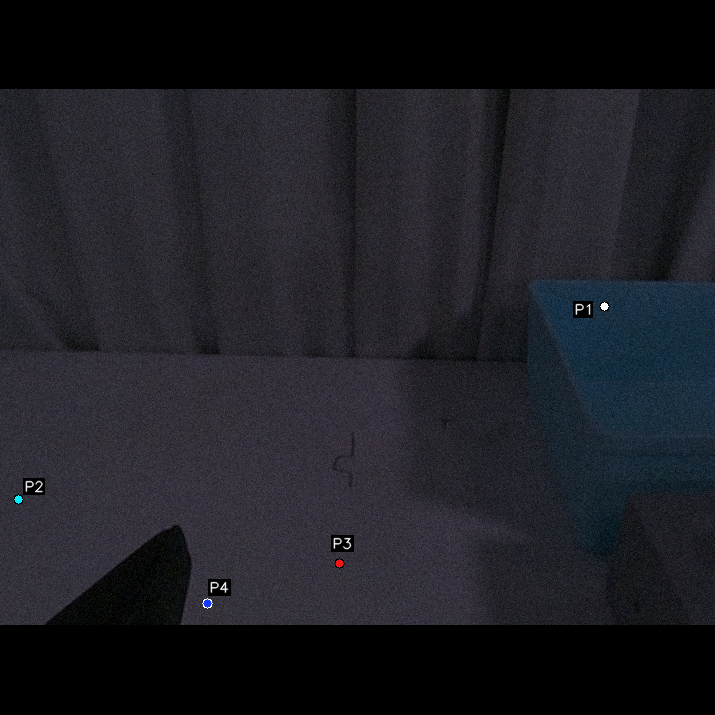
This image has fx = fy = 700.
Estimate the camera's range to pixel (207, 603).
42.5cm

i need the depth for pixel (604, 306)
60.4cm

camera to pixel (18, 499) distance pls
51.6cm

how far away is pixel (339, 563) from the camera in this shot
45.2cm

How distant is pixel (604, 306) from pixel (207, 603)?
40.9cm

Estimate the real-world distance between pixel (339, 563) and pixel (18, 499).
24.8cm

